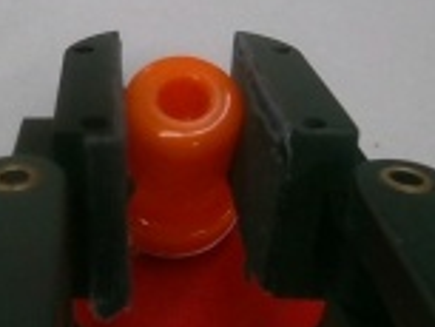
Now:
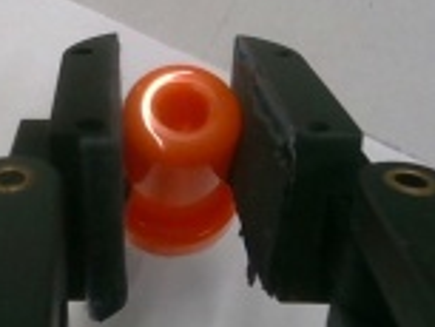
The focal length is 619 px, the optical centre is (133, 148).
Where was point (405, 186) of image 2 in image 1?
on the gripper
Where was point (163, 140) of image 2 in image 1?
moved
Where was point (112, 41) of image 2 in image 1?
on the gripper
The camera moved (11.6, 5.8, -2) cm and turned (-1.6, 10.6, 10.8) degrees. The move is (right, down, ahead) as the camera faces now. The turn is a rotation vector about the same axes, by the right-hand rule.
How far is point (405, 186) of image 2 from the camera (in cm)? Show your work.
Match in image 1: it moves with the camera, so can't triangulate
Estimated depth: about 7.7 cm
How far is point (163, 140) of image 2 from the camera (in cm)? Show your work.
Match in image 1: it moved, so can't triangulate
Estimated depth: about 9.9 cm
